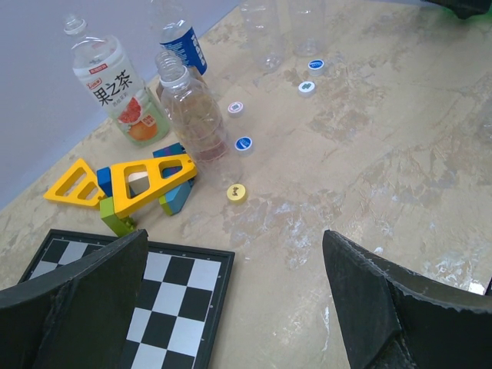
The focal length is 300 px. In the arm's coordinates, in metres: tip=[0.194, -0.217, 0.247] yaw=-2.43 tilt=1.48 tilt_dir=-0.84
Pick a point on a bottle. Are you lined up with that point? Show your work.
Bottle: pixel (103, 68)
Going straight down, the gripper lands at: (295, 329)
Error right in the picture ≈ -0.225 m
Error up in the picture ≈ 0.327 m
Picture right, in the arm's axes = (cos(yaw), sin(yaw)) = (cos(-2.43), sin(-2.43)) = (-0.757, -0.653)
Picture up, in the arm's axes = (-sin(yaw), cos(yaw)) = (0.653, -0.757)
Move = error right × picture right + error up × picture up = -0.225 × (-0.757, -0.653) + 0.327 × (0.653, -0.757) = (0.384, -0.101) m
Goal = tip + move = (0.194, -0.217) + (0.384, -0.101) = (0.578, -0.318) m
Length of the move = √(0.384² + (-0.101)²) = 0.397 m
Lined up (within 0.02 m)? 0.397 ≥ 0.02, so no
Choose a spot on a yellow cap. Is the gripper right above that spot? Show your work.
Yellow cap: pixel (236, 192)
Going straight down, the gripper lands at: (295, 329)
Error right in the picture ≈ -0.067 m
Error up in the picture ≈ 0.186 m
Picture right, in the arm's axes = (cos(yaw), sin(yaw)) = (cos(-2.43), sin(-2.43)) = (-0.757, -0.653)
Picture up, in the arm's axes = (-sin(yaw), cos(yaw)) = (0.653, -0.757)
Move = error right × picture right + error up × picture up = -0.067 × (-0.757, -0.653) + 0.186 × (0.653, -0.757) = (0.172, -0.097) m
Goal = tip + move = (0.194, -0.217) + (0.172, -0.097) = (0.366, -0.314) m
Length of the move = √(0.172² + (-0.097)²) = 0.197 m
Lined up (within 0.02 m)? 0.197 ≥ 0.02, so no
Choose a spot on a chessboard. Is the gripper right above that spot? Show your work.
Chessboard: pixel (180, 301)
Going straight down, the gripper lands at: (295, 329)
Error right in the picture ≈ -0.132 m
Error up in the picture ≈ 0.033 m
Picture right, in the arm's axes = (cos(yaw), sin(yaw)) = (cos(-2.43), sin(-2.43)) = (-0.757, -0.653)
Picture up, in the arm's axes = (-sin(yaw), cos(yaw)) = (0.653, -0.757)
Move = error right × picture right + error up × picture up = -0.132 × (-0.757, -0.653) + 0.033 × (0.653, -0.757) = (0.121, 0.061) m
Goal = tip + move = (0.194, -0.217) + (0.121, 0.061) = (0.315, -0.156) m
Length of the move = √(0.121² + 0.061²) = 0.136 m
Lined up (within 0.02 m)? 0.136 ≥ 0.02, so no
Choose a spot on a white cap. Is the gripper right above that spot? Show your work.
White cap: pixel (306, 88)
Going straight down, the gripper lands at: (295, 329)
Error right in the picture ≈ 0.059 m
Error up in the picture ≈ 0.387 m
Picture right, in the arm's axes = (cos(yaw), sin(yaw)) = (cos(-2.43), sin(-2.43)) = (-0.757, -0.653)
Picture up, in the arm's axes = (-sin(yaw), cos(yaw)) = (0.653, -0.757)
Move = error right × picture right + error up × picture up = 0.059 × (-0.757, -0.653) + 0.387 × (0.653, -0.757) = (0.208, -0.331) m
Goal = tip + move = (0.194, -0.217) + (0.208, -0.331) = (0.402, -0.548) m
Length of the move = √(0.208² + (-0.331)²) = 0.391 m
Lined up (within 0.02 m)? 0.391 ≥ 0.02, so no
